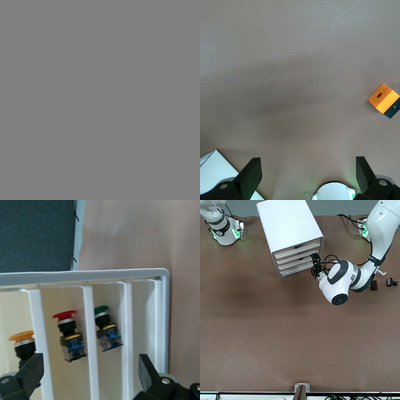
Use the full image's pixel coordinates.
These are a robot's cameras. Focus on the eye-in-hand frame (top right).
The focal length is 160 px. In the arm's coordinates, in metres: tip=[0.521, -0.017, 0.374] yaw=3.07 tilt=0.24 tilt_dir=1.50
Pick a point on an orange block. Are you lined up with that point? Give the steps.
Orange block: pixel (386, 101)
Spot straight below the gripper: (314, 78)
Offset right in the picture: about 0.209 m
Offset up in the picture: about -0.057 m
Picture right, in the arm's axes = (cos(yaw), sin(yaw)) = (cos(3.07), sin(3.07)) = (-0.997, 0.072)
Picture up, in the arm's axes = (-sin(yaw), cos(yaw)) = (-0.072, -0.997)
Move = offset right * picture right + offset up * picture up = 0.209 * (-0.997, 0.072) + (-0.057) * (-0.072, -0.997) = (-0.204, 0.072) m
Target = tip + move = (0.521, -0.017) + (-0.204, 0.072) = (0.317, 0.055) m
Length of the move = sqrt((-0.204)^2 + 0.072^2) = 0.216 m
Lined up (within 0.02 m)? 0.216 >= 0.02, so no
